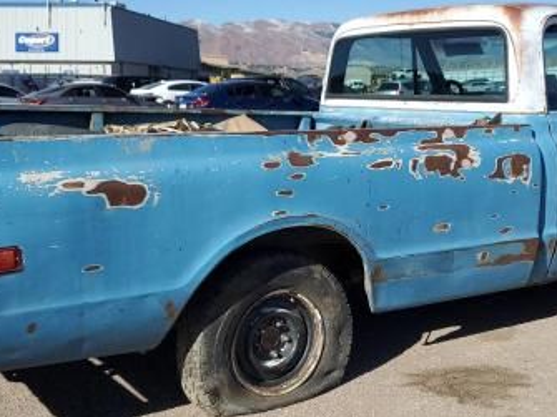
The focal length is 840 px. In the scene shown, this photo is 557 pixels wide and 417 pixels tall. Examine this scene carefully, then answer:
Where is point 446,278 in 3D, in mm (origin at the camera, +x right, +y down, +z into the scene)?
(822, 342, 4042)

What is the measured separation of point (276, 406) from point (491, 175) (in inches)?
59.7

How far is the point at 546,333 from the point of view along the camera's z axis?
483 centimetres

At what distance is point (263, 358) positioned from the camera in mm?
3761

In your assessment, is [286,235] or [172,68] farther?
[172,68]

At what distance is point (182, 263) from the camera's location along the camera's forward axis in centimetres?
330

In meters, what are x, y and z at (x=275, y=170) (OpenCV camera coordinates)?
(-0.01, -0.16, 3.46)

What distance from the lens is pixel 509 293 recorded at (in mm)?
5659

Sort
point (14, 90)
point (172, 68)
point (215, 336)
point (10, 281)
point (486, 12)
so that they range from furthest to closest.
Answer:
point (172, 68) → point (14, 90) → point (486, 12) → point (215, 336) → point (10, 281)

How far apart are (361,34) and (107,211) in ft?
10.1

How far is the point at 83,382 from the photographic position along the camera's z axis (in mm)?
4131

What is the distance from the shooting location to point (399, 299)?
3928 millimetres

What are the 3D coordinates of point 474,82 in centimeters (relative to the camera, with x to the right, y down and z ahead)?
(115, -74, 487)

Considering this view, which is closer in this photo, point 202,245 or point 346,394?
point 202,245

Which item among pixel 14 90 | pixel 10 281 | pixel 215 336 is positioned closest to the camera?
pixel 10 281

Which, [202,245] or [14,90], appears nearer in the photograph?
[202,245]

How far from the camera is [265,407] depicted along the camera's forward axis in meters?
3.75

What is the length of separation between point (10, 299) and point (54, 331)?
0.21 m

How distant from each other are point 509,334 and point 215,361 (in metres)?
2.04

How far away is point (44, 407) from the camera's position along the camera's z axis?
3.86 metres

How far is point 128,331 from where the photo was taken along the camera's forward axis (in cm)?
327

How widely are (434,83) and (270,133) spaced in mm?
1981

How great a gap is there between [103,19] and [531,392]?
168 feet
